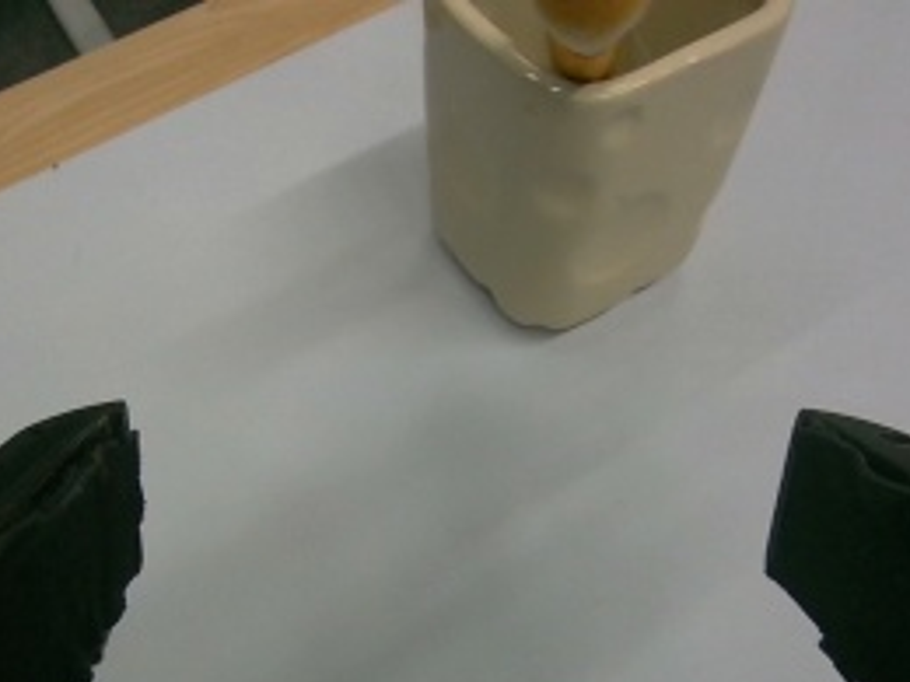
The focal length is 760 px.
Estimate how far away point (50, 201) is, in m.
0.33
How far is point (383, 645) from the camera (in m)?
0.23
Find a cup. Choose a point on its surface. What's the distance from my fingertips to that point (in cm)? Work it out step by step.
Where the fingertips would meet: pixel (454, 463), depth: about 11.2 cm
Cup: pixel (596, 148), depth: about 19.5 cm
Forward = object depth - fingertip depth = 19.5 - 11.2 = 8.3 cm
Right of the fingertips: about 4.5 cm
Down from the fingertips: about -7.7 cm
Distance = sqrt(forward^2 + right^2 + down^2) = sqrt(8.3^2 + 4.5^2 + (-7.7)^2) = 12.2 cm
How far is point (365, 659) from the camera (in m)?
0.23
